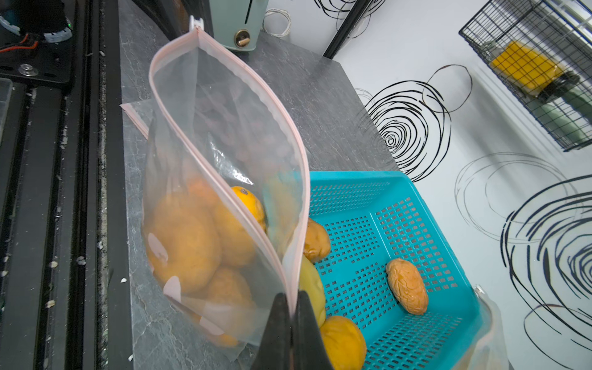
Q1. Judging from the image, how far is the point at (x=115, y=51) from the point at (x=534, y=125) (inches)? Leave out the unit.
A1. 32.8

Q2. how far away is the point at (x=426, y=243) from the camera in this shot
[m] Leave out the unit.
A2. 0.398

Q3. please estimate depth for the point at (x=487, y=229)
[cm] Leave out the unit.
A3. 51.6

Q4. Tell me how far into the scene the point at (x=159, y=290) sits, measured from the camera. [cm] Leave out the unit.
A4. 22.9

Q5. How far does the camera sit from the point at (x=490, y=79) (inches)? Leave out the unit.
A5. 19.7

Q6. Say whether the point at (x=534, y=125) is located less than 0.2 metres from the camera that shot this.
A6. no

